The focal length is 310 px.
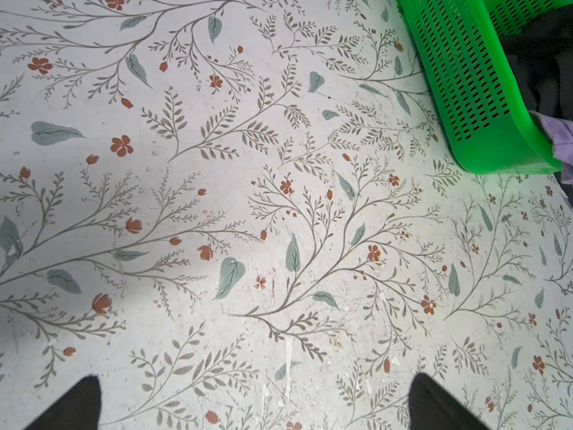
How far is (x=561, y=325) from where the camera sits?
421 millimetres

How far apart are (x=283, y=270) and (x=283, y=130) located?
0.128m

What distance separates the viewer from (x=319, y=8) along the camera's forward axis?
1.283 feet

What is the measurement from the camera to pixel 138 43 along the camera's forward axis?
0.260m

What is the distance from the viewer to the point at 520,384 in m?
0.356

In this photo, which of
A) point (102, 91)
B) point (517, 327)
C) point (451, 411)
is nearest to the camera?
point (451, 411)

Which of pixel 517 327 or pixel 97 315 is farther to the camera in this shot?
pixel 517 327

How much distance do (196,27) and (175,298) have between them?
0.788 ft

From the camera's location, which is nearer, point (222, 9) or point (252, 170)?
point (252, 170)

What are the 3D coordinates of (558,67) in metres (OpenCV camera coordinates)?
(0.300, -0.154, 0.383)

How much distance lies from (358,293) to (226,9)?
0.296 metres

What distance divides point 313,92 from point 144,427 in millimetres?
316

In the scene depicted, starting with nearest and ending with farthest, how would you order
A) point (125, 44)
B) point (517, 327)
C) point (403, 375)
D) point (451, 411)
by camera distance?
point (451, 411) < point (125, 44) < point (403, 375) < point (517, 327)

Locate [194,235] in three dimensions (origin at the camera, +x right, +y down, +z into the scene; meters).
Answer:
(-0.072, 0.015, 0.235)

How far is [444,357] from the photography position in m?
0.318

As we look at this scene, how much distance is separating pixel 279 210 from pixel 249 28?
0.621ft

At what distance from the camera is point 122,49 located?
0.824 ft

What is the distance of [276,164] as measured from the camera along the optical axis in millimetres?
292

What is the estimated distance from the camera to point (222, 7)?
31.8 cm

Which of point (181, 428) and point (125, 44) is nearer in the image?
point (181, 428)

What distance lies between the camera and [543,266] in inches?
17.50

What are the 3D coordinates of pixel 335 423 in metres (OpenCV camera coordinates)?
(0.036, 0.150, 0.246)

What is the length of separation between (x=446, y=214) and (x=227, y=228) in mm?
270
